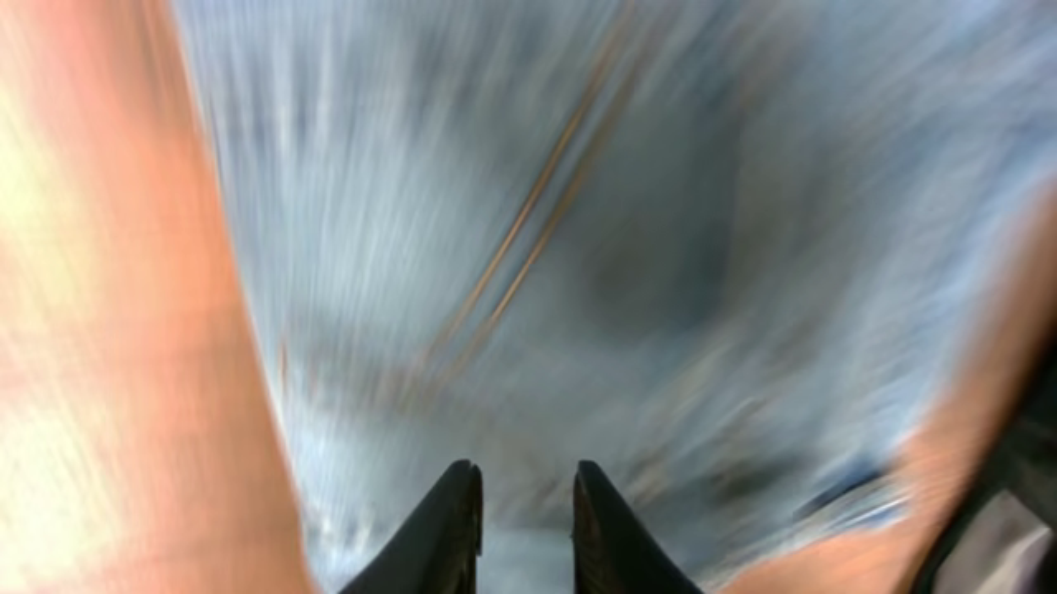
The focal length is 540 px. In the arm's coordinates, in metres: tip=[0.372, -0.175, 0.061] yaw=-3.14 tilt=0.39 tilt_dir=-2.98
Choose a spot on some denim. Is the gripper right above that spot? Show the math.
Denim: pixel (720, 348)
Where the gripper would land: (433, 324)
Offset right in the image ≈ 0.113 m
Offset up in the image ≈ -0.030 m
Image right, in the arm's axes = (cos(yaw), sin(yaw)) = (cos(-3.14), sin(-3.14)) = (-1.000, -0.002)
Image up, in the arm's axes = (-sin(yaw), cos(yaw)) = (0.002, -1.000)
Move = offset right · image right + offset up · image up = 0.113 · (-1.000, -0.002) + (-0.030) · (0.002, -1.000) = (-0.113, 0.030) m
Goal = tip + move = (0.372, -0.175) + (-0.113, 0.030) = (0.259, -0.145) m
Length of the move = √((-0.113)² + 0.030²) = 0.117 m
Lined up (within 0.02 m)? 0.117 ≥ 0.02, so no
